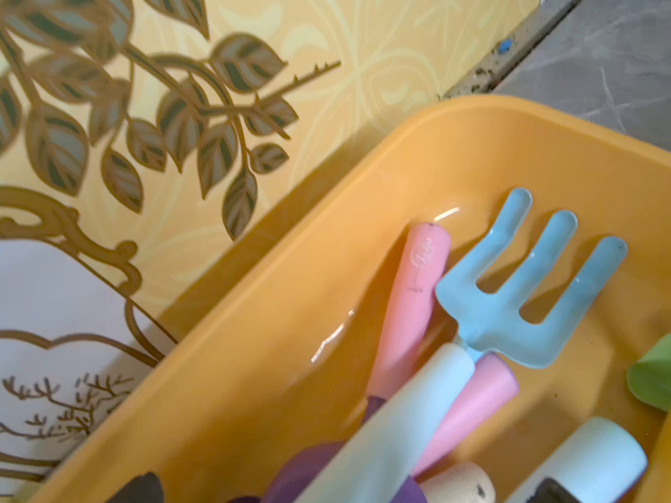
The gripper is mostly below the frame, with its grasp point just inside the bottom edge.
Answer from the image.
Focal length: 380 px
How far across, left or right, is the hand rake at [525, 289] from the jaws? Answer: right 10.2 centimetres
Along the viewing direction, how far away is the hand rake at [525, 289]? Answer: 20.6 centimetres
